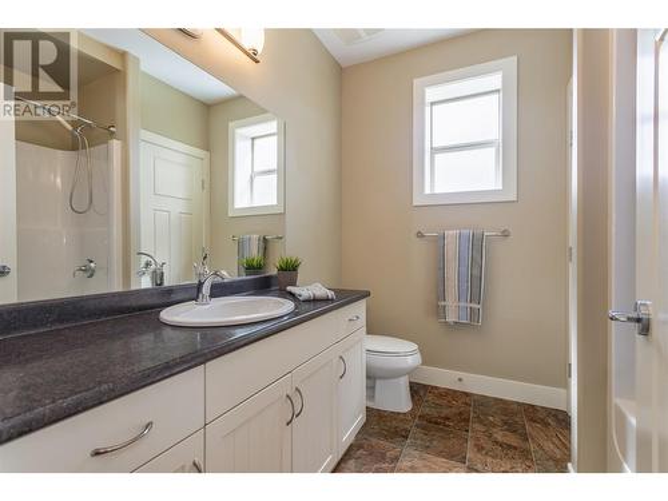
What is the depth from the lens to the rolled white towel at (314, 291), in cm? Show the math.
Opposite edges: (289, 292), (333, 290)
Actual size across the view ≈ 21.6 cm
Size in the image = √((333 - 289)² + (292 - 290)²) = 44 px
Focal length ≈ 300 px
Distance from the camera = focal length × actual size / size in the image = 300 × 21.6 / 44 = 147.3 cm
